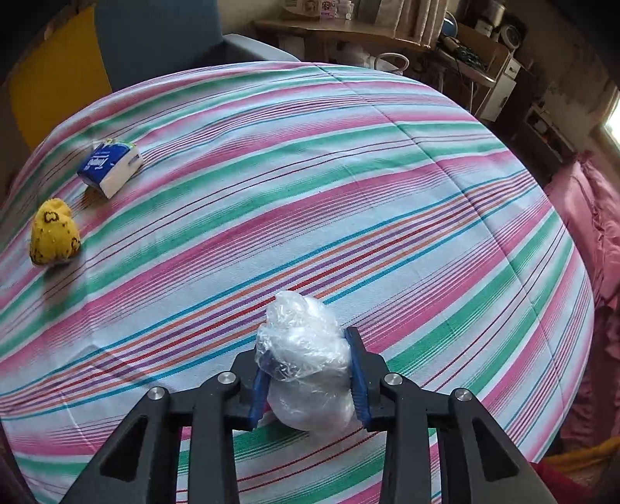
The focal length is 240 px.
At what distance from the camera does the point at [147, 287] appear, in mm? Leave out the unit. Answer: 129
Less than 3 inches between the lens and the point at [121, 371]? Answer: nope
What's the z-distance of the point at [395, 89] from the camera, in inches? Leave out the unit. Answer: 10.1
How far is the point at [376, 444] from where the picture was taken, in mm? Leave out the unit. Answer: 98
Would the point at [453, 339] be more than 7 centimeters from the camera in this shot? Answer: yep
